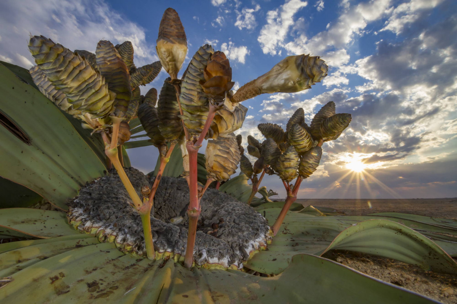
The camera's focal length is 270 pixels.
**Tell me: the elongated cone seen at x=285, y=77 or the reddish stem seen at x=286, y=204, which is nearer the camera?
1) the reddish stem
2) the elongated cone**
2) the elongated cone

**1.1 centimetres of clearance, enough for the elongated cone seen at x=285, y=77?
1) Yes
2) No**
2) No

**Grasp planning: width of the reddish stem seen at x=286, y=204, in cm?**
1.1 centimetres

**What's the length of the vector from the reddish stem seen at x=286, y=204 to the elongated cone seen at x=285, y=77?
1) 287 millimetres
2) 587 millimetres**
1) 287 millimetres

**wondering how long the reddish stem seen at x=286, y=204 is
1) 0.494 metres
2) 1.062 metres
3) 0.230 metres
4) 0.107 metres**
4) 0.107 metres

